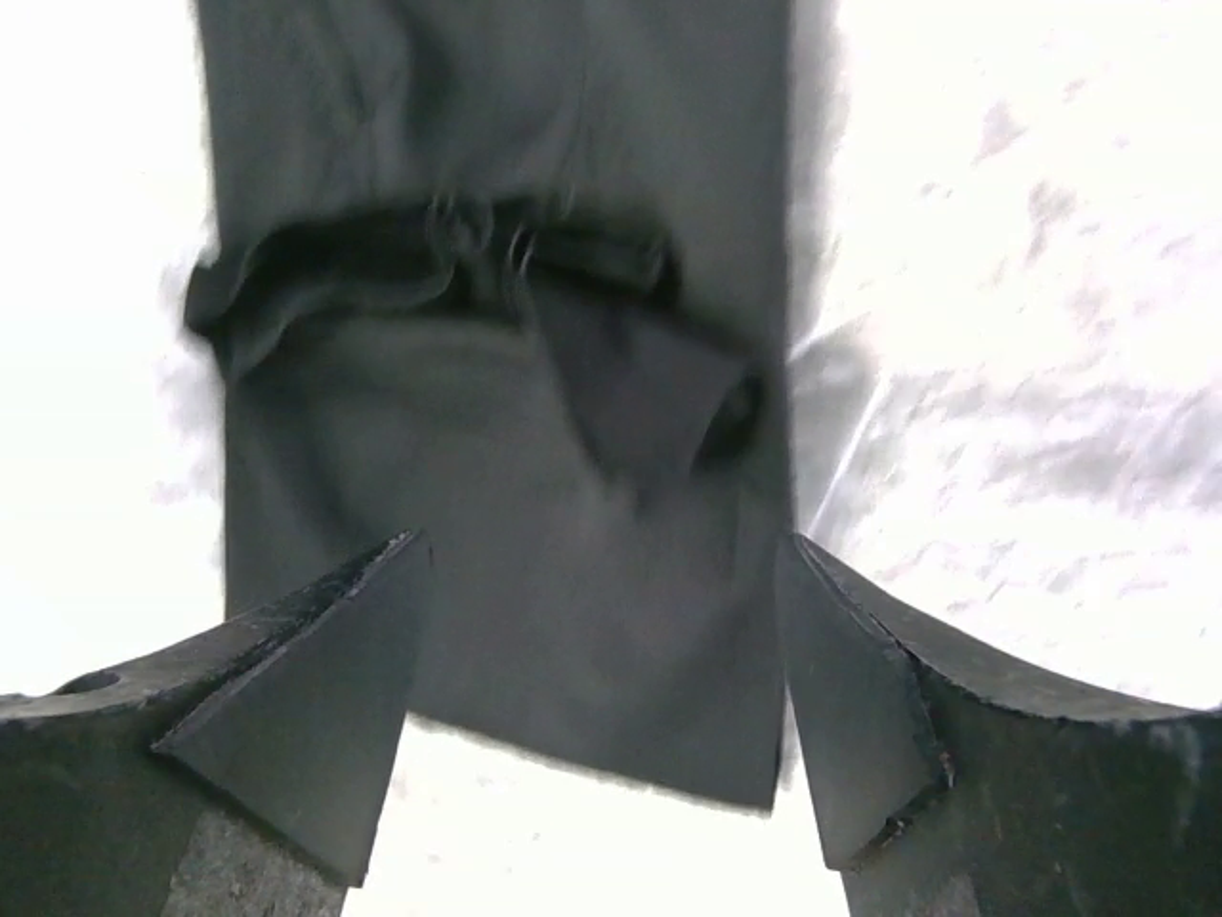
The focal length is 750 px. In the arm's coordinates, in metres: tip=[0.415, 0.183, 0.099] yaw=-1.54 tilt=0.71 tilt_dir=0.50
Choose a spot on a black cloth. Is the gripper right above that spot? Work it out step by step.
Black cloth: pixel (541, 409)
Spot straight below the gripper: (692, 467)
Offset right in the picture ≈ -0.051 m
Offset up in the picture ≈ 0.012 m
Picture right, in the arm's axes = (cos(yaw), sin(yaw)) = (cos(-1.54), sin(-1.54)) = (0.031, -1.000)
Picture up, in the arm's axes = (-sin(yaw), cos(yaw)) = (1.000, 0.031)
Move = offset right × picture right + offset up × picture up = -0.051 × (0.031, -1.000) + 0.012 × (1.000, 0.031) = (0.010, 0.051) m
Target = tip + move = (0.415, 0.183) + (0.010, 0.051) = (0.425, 0.234) m
Length of the move = √(0.010² + 0.051²) = 0.052 m
Lined up (within 0.02 m)? 0.052 ≥ 0.02, so no
